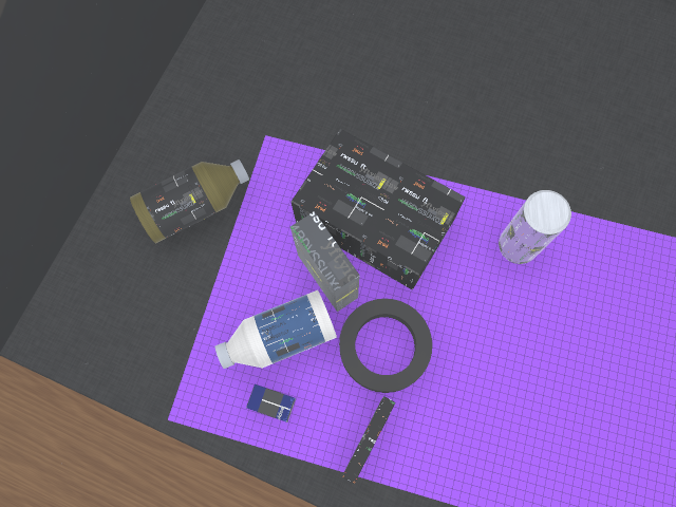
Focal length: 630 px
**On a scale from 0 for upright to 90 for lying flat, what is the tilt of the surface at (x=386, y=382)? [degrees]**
90 deg.

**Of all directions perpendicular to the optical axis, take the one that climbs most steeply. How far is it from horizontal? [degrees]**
16 deg.

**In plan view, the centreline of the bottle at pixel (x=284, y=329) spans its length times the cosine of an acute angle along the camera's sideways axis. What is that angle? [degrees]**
22 deg.

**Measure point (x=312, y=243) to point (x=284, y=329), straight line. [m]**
0.111 meters.

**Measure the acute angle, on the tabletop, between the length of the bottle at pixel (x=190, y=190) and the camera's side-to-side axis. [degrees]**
29 deg.

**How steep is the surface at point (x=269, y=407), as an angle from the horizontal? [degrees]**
0 deg.

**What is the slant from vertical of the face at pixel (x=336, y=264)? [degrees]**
90 deg.

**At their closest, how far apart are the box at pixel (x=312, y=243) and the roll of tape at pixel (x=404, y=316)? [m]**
0.014 meters.

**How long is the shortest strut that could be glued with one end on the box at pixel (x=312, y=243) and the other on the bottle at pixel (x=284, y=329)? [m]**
0.008 meters.

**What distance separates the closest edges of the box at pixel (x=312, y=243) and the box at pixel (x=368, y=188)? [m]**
0.008 meters.

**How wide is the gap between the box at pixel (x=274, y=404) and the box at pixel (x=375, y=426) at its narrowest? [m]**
0.089 meters.

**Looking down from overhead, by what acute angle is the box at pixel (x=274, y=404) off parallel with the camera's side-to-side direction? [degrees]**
19 deg.

